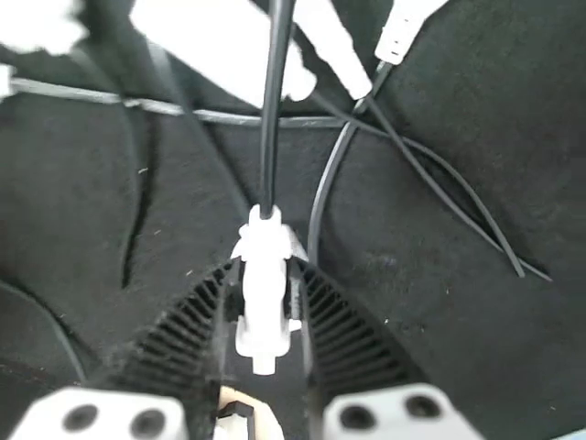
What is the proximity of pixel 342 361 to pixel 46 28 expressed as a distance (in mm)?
140

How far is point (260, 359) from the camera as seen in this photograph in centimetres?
13.0

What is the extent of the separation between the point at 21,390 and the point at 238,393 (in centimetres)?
15.0

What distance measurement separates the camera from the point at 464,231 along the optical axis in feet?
0.622

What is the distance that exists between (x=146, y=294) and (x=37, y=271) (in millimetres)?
58

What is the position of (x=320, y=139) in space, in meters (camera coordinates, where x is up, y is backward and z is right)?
(0.030, -0.171, 0.014)

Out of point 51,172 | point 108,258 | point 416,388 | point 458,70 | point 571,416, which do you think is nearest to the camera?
point 416,388

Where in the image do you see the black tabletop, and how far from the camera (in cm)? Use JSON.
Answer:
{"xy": [494, 92], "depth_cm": 15.6}

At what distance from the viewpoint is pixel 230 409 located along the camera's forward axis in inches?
10.46

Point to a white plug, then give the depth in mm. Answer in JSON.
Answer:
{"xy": [262, 316], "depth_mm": 124}

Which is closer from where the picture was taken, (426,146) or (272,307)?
(272,307)

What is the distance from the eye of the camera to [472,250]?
0.195 metres

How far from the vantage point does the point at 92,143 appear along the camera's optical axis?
18.0 cm

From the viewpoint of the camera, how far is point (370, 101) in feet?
0.522

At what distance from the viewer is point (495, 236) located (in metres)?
0.189

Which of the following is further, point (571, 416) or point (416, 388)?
point (571, 416)

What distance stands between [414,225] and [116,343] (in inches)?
7.25

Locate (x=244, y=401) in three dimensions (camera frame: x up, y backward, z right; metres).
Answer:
(-0.121, -0.269, -0.028)

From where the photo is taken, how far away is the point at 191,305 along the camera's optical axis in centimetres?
10.7
